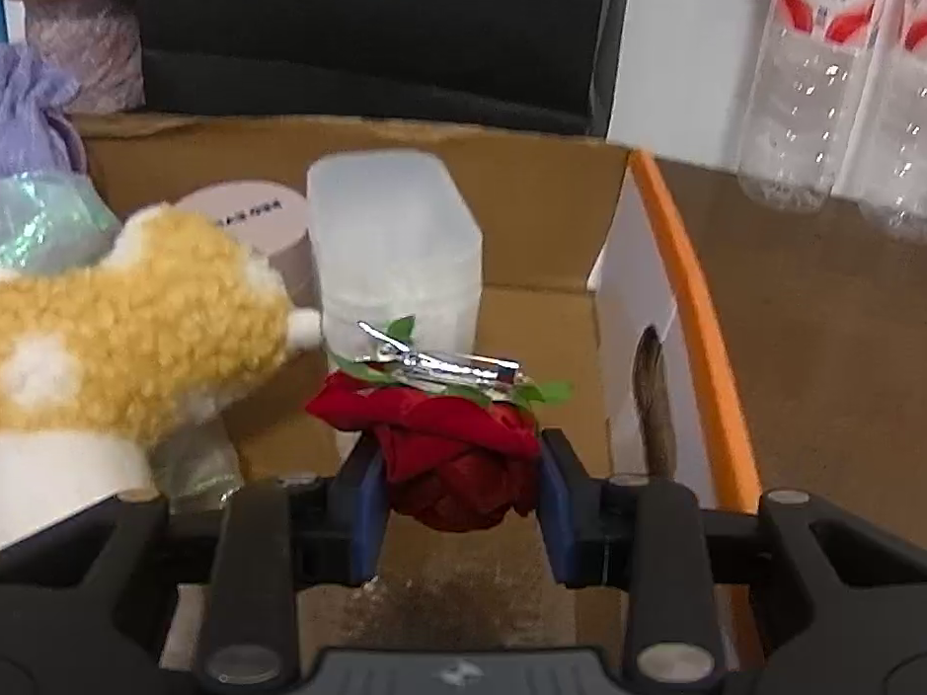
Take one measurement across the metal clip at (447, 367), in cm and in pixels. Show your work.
Actual size ≈ 3.0 cm
Opposite edges: (377, 349), (515, 385)
Size in pixels = √((515 − 377)² + (385 − 349)²) = 143 px
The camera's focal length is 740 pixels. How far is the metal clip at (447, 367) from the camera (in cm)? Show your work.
Distance = focal length × actual size / size in pixels = 740 × 3.0 / 143 = 15.5 cm
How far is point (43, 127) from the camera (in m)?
0.256
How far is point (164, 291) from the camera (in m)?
0.173
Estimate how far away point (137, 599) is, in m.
0.070
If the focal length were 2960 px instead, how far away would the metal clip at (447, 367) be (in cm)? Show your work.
Distance = focal length × actual size / size in pixels = 2960 × 3.0 / 143 = 62.1 cm
